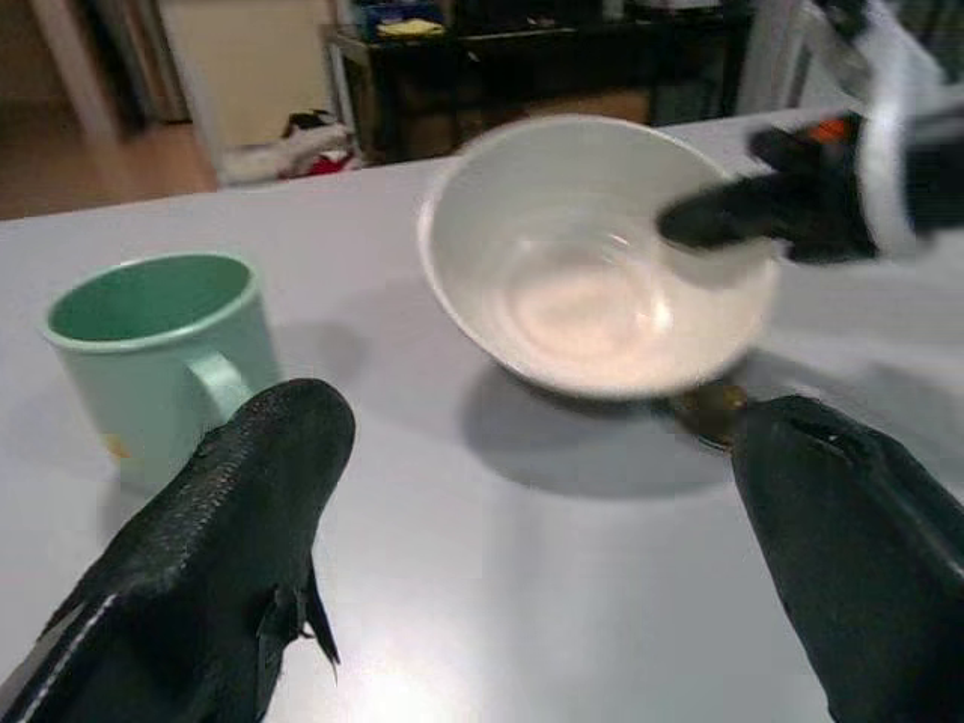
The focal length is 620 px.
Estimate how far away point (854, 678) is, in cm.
7.0
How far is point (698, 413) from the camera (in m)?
0.270
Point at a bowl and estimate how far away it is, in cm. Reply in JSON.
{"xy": [550, 264], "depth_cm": 32.1}
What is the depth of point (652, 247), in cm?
31.6
